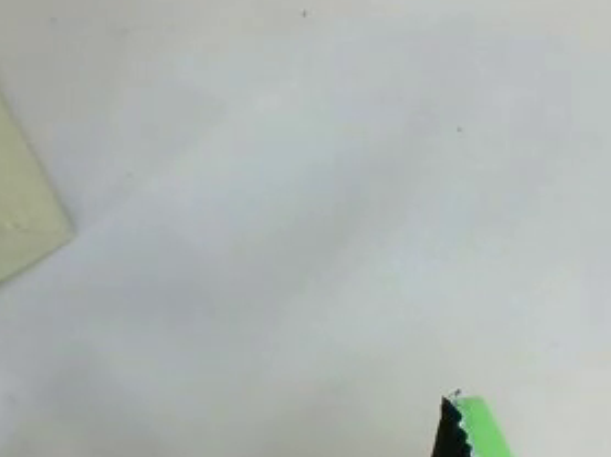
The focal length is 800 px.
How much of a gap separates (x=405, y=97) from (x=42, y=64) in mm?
115

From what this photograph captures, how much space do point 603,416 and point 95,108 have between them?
0.19 metres

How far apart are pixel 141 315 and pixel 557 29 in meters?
0.16

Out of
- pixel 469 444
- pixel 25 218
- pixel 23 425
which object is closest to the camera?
pixel 469 444

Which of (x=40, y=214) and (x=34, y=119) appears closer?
(x=40, y=214)

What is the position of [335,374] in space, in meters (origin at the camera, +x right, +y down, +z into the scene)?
(0.010, 0.044, 0.239)

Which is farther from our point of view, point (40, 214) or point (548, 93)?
point (548, 93)

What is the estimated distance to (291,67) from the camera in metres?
0.24

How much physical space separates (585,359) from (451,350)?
46 mm

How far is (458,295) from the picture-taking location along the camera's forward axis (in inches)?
9.56

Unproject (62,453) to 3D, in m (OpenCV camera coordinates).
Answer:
(-0.074, 0.070, 0.232)

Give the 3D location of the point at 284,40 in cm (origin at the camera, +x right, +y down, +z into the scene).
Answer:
(-0.6, -5.9, 24.5)

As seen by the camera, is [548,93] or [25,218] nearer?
[25,218]

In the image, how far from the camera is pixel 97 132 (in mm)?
240

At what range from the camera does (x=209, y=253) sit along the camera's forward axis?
239mm

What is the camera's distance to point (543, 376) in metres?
0.24

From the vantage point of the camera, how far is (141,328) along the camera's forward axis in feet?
0.78

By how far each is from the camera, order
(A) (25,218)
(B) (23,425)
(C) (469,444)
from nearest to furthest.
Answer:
(C) (469,444)
(A) (25,218)
(B) (23,425)

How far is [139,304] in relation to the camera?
237mm

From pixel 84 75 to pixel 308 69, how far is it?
0.07m

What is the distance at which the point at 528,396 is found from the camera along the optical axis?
0.24 m

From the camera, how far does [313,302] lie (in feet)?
0.79

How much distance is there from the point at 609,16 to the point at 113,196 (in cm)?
17.5
